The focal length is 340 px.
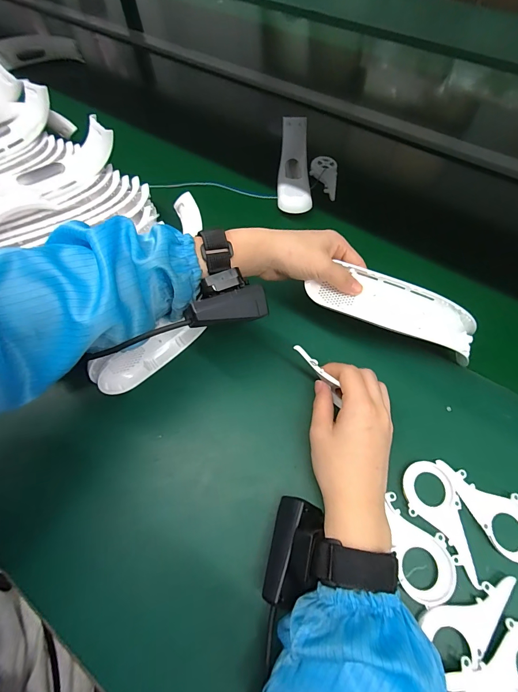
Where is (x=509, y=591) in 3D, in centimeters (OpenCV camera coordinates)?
(20.0, 18.9, 27.3)

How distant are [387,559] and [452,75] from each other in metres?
1.78

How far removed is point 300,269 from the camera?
12.48 inches

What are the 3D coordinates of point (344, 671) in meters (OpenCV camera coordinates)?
(0.054, 0.191, 0.223)

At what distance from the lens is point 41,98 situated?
1.627 ft

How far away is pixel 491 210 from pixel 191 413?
1.20m

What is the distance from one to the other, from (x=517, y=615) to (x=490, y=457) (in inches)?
4.51

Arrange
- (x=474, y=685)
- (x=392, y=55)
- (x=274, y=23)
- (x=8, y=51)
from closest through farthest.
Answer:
(x=474, y=685) < (x=8, y=51) < (x=274, y=23) < (x=392, y=55)

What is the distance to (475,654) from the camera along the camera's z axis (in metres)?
0.26

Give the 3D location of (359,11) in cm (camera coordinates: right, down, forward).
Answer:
(34.5, -114.4, 98.7)

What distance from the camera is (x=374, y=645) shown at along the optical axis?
214 millimetres

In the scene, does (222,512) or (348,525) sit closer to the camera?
(348,525)

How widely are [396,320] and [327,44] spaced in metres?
1.38

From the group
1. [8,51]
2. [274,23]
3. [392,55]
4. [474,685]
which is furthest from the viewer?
[392,55]

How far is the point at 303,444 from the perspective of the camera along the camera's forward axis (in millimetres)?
342

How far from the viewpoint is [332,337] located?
38.5cm

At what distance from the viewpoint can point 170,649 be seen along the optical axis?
0.941ft

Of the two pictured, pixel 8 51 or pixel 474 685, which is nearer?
pixel 474 685

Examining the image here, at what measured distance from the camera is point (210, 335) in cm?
40.1

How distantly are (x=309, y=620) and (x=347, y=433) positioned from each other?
0.12 meters

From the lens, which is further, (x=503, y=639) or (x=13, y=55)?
(x=13, y=55)

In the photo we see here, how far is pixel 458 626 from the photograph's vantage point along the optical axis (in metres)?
0.27

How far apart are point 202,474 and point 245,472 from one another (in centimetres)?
4.0
